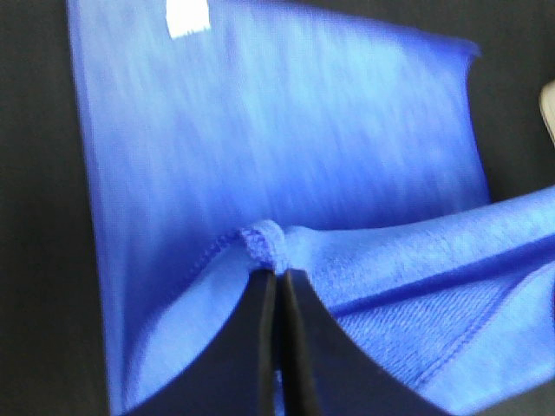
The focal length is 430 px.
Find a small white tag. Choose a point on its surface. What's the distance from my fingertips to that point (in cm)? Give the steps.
Where the fingertips would meet: at (275, 301), depth ≈ 12.1 cm
Small white tag: at (187, 15), depth ≈ 27.0 cm
Forward = object depth − fingertip depth = 27.0 − 12.1 = 14.9 cm
Right of the fingertips ≈ -5.5 cm
Down from the fingertips ≈ -14.1 cm
Total distance = √(forward² + right² + down²) = √(14.9² + (-5.5)² + (-14.1)²) = 21.2 cm
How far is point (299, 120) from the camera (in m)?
0.299
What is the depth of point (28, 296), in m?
0.193
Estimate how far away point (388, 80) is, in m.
0.359
